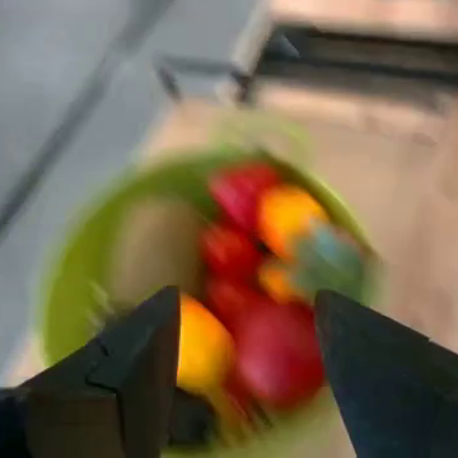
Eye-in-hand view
**How much more forward travel do the fingers need to be level with the fruit located at (239, 185) in cm?**
roughly 9.7cm

**As viewed from the wrist camera, by how much is the fruit located at (239, 185) above or below the gripper's line in cm?**
0.9cm up

